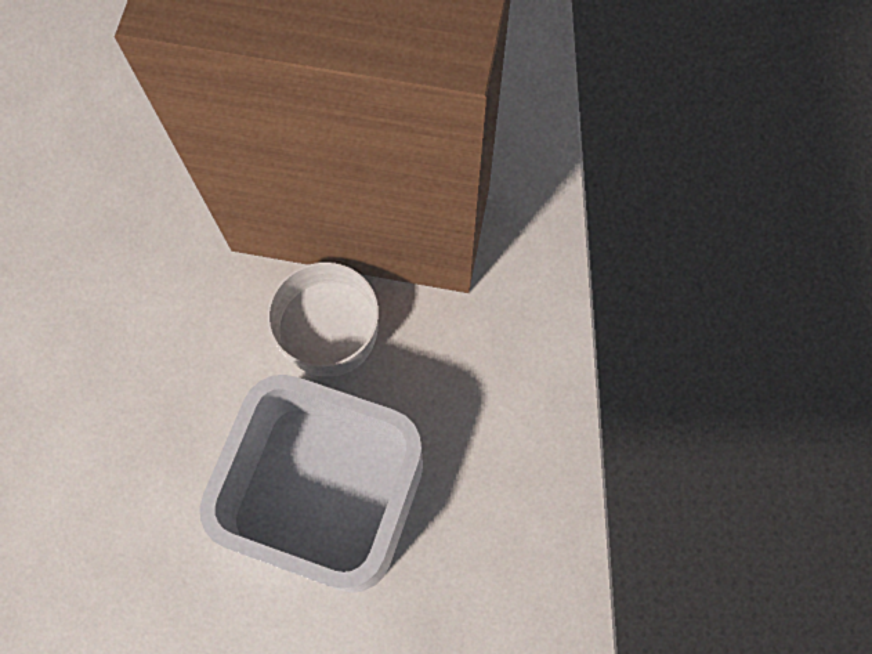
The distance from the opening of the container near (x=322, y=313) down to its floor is 2.4 cm.
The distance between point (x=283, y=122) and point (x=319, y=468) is 20.6 cm.
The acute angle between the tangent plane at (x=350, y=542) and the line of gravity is 90 degrees.
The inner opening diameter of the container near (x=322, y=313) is 6.1 cm.
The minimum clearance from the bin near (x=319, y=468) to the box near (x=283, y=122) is 8.4 cm.
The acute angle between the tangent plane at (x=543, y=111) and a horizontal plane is 0 degrees.
